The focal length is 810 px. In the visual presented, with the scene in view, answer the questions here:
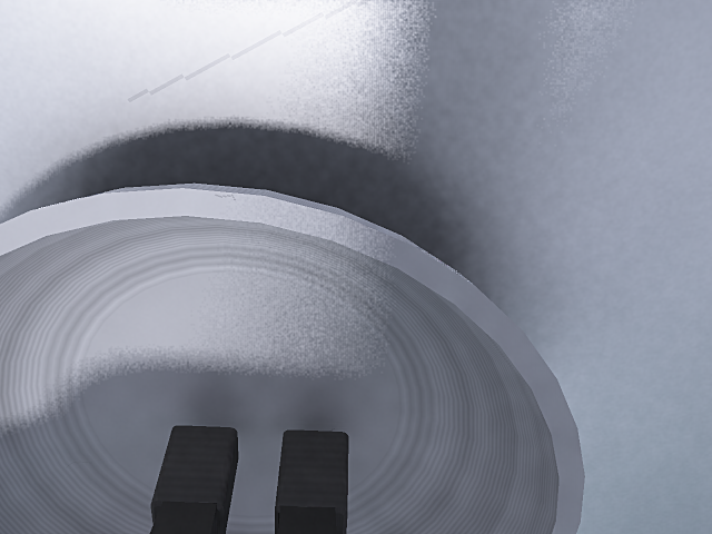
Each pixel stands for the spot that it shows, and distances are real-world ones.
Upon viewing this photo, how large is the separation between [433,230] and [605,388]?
37 mm

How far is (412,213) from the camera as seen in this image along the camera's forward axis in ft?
0.345

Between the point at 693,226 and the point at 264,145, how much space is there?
0.056 metres

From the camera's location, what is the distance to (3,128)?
0.328 feet

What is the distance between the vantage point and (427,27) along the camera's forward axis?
93mm

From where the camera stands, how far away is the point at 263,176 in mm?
103

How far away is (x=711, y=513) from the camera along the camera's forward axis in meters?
0.133

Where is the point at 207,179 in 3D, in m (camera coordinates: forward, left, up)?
(0.103, 0.019, 0.011)

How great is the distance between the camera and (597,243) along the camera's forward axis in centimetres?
10.7

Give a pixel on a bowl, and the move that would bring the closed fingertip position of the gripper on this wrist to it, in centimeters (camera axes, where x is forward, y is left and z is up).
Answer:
[214, 338], offset (-0.5, 0.6, 1.6)

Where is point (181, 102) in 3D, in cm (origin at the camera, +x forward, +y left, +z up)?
(9.8, 2.1, 2.0)

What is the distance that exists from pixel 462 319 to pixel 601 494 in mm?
55

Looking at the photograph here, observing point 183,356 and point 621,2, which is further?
point 183,356

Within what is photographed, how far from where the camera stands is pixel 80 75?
0.096 m

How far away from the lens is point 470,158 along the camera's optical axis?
0.101 metres

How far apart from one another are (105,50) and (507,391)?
0.063 meters
